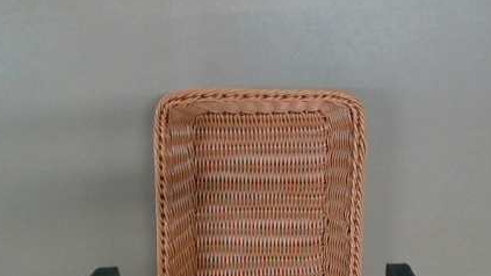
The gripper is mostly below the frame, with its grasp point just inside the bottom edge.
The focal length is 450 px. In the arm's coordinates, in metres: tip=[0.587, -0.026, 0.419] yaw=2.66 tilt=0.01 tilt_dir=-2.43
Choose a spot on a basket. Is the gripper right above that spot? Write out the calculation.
Basket: at (259, 168)
Spot straight below the gripper: (270, 124)
Error right in the picture ≈ -0.015 m
Error up in the picture ≈ -0.056 m
Picture right, in the arm's axes = (cos(yaw), sin(yaw)) = (cos(2.66), sin(2.66)) = (-0.886, 0.463)
Picture up, in the arm's axes = (-sin(yaw), cos(yaw)) = (-0.463, -0.886)
Move = error right * picture right + error up * picture up = -0.015 * (-0.886, 0.463) + (-0.056) * (-0.463, -0.886) = (0.039, 0.043) m
Goal = tip + move = (0.587, -0.026) + (0.039, 0.043) = (0.626, 0.017) m
Length of the move = sqrt(0.039^2 + 0.043^2) = 0.058 m
Lined up (within 0.02 m)? 0.058 >= 0.02, so no
